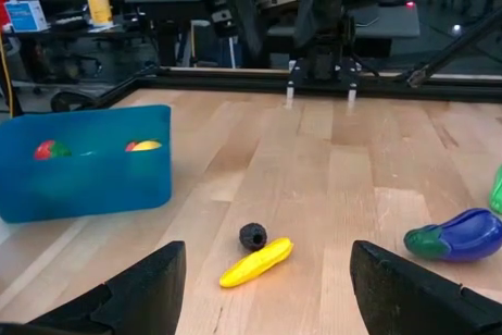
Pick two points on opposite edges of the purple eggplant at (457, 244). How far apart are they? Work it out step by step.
Actual size ≈ 3.1 cm
Edge pixels: (449, 221), (463, 261)
Size in pixels = sqrt((463 - 449)^2 + (261 - 221)^2) = 42 px
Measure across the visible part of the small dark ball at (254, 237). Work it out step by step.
Actual size ≈ 2.2 cm
Edge pixels: (239, 237), (266, 237)
Size in pixels = 266 - 239 = 27 px
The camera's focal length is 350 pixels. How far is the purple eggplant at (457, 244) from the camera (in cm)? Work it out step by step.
Depth = focal length * actual size / size in pixels = 350 * 3.1 / 42 = 25.8 cm
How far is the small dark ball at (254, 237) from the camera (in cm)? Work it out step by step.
Depth = focal length * actual size / size in pixels = 350 * 2.2 / 27 = 28.5 cm
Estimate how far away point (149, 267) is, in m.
0.09
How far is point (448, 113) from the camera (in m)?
0.53
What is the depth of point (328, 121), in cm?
52.2
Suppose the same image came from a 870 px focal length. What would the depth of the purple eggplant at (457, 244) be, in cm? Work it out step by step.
Depth = focal length * actual size / size in pixels = 870 * 3.1 / 42 = 64.2 cm
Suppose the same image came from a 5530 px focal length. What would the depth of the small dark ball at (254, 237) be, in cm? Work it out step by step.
Depth = focal length * actual size / size in pixels = 5530 * 2.2 / 27 = 450.6 cm
